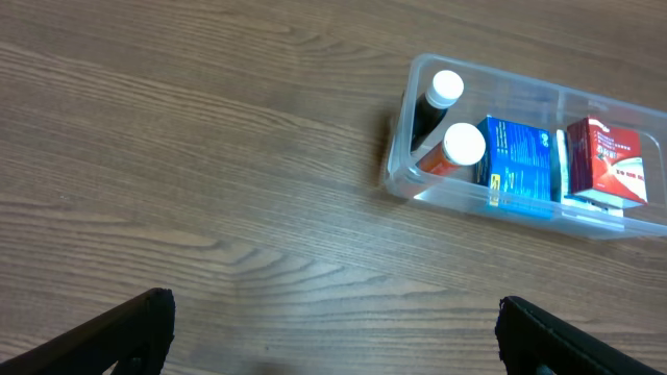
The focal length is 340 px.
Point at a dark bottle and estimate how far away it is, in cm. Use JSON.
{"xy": [443, 93], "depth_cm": 30.3}
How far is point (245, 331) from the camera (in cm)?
33.1
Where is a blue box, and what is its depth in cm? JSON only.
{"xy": [513, 170], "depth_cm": 38.2}
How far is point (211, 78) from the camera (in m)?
0.400
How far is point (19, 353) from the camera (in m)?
0.298
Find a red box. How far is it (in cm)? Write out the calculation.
Location: (608, 182)
Endpoints: (604, 124), (609, 206)
Size in pixels = √((609 - 604)² + (206 - 124)²) = 82 px
True size ≈ 9.2 cm
Depth = focal length · true size / size in pixels = 340 · 9.2 / 82 = 38.1 cm
